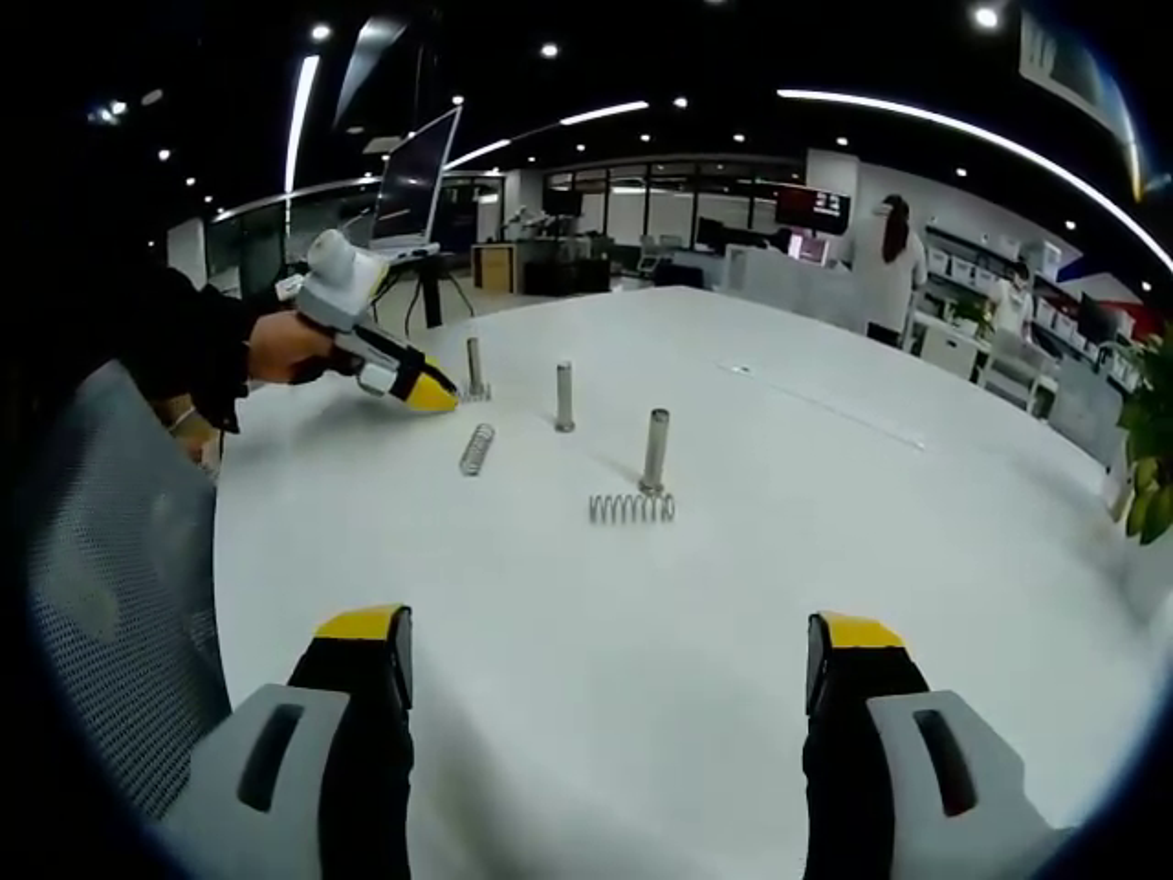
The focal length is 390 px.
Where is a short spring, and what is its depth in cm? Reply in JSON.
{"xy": [609, 508], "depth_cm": 24.6}
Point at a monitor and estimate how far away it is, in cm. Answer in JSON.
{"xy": [413, 175], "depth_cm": 50.0}
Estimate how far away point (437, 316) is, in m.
0.749
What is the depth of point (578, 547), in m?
0.216
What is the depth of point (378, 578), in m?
0.182
